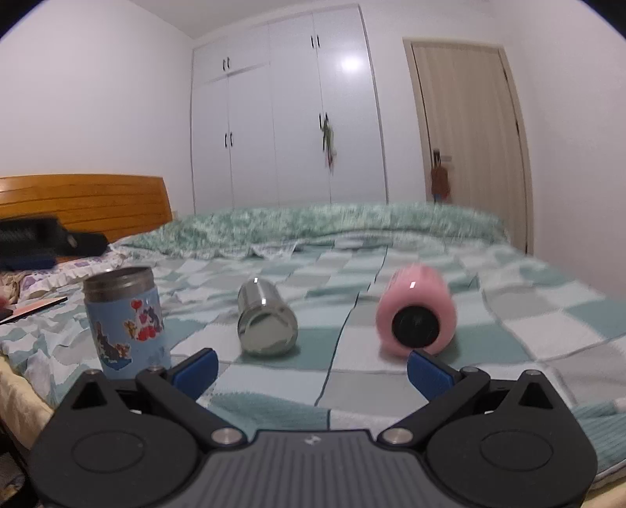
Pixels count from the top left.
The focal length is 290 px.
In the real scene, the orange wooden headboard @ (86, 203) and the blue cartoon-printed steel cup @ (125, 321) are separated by 168 cm, point to point.
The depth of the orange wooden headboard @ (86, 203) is 129 cm.
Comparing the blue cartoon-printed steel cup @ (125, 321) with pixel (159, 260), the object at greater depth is pixel (159, 260).
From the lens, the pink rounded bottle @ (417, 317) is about 25 cm away.
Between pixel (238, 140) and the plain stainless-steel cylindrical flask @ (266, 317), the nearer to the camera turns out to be the plain stainless-steel cylindrical flask @ (266, 317).
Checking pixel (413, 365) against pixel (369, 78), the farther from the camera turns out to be pixel (369, 78).
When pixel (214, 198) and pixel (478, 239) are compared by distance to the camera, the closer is pixel (478, 239).
